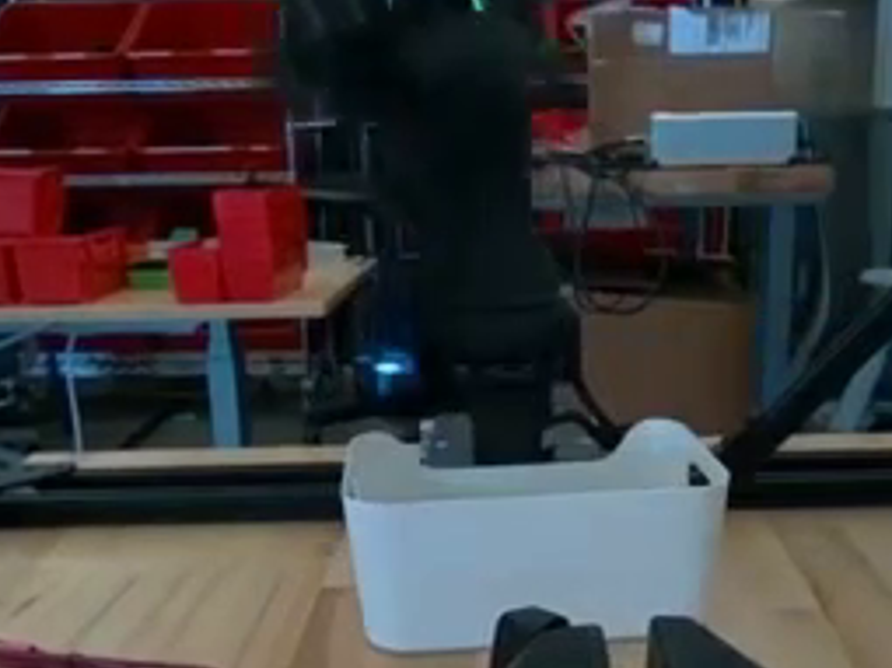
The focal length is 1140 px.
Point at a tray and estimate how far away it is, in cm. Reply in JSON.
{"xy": [533, 526], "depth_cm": 55.0}
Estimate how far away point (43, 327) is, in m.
2.235
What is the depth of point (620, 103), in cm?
259.6
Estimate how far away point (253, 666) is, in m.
0.560
